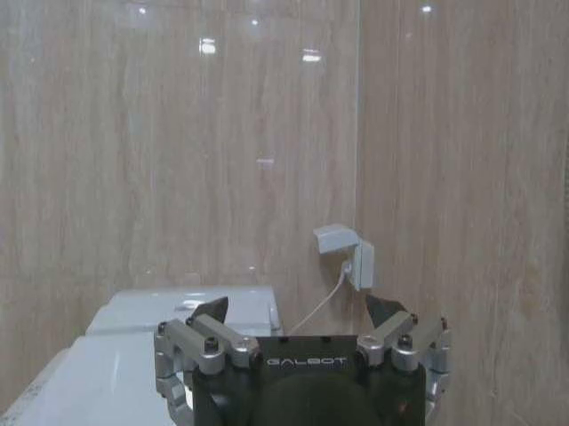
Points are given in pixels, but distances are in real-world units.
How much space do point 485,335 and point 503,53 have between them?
30.3 cm

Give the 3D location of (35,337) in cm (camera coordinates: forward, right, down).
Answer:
(81.8, -72.5, 26.5)

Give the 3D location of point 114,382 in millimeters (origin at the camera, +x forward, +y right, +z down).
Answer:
(481, -292, 214)

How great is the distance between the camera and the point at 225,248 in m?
0.868

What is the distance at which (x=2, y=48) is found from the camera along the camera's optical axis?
81.6 centimetres

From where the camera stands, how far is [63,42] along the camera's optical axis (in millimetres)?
836

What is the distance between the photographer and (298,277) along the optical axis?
0.896 meters

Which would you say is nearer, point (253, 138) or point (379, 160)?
point (379, 160)

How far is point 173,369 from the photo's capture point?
6.19 inches

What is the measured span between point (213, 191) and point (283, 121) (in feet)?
0.871

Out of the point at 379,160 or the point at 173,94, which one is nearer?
the point at 379,160

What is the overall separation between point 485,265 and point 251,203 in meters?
0.614

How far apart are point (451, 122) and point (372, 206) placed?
333mm

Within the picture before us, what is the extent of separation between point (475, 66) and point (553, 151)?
17.1cm

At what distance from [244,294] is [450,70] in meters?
0.558

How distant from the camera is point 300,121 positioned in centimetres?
89.3

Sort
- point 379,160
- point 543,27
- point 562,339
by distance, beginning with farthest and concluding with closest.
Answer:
point 379,160
point 543,27
point 562,339

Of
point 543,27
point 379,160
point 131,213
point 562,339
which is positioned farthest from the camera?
point 131,213

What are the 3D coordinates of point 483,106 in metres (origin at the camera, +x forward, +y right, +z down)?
(0.426, 0.298, -0.123)

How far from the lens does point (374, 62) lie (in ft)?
2.653

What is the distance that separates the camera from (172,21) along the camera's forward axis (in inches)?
34.20

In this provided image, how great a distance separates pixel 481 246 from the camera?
1.394 feet

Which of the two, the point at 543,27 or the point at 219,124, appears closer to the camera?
the point at 543,27
